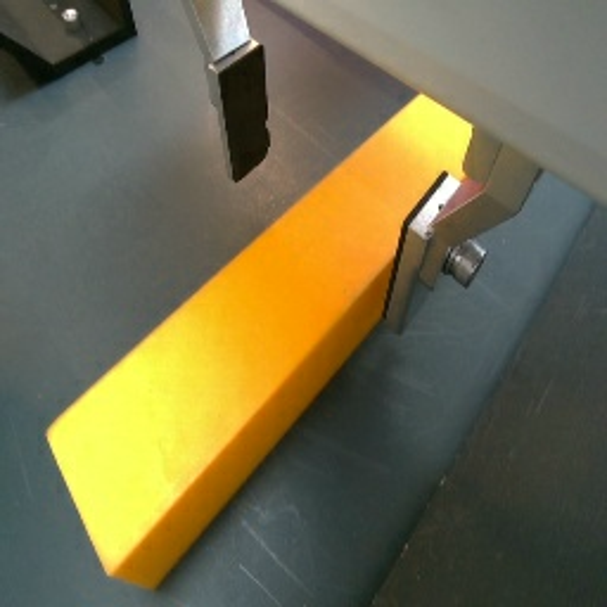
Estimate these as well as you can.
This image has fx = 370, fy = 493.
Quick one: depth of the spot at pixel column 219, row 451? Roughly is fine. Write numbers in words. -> One hundred millimetres.
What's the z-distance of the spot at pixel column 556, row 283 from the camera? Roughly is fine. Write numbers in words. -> One hundred fifty-nine millimetres.
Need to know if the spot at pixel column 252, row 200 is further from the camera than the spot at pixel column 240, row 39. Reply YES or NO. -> YES.
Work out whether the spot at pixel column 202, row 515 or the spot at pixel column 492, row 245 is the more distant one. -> The spot at pixel column 492, row 245.
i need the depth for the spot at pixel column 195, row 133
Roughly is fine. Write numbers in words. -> Two hundred ten millimetres.
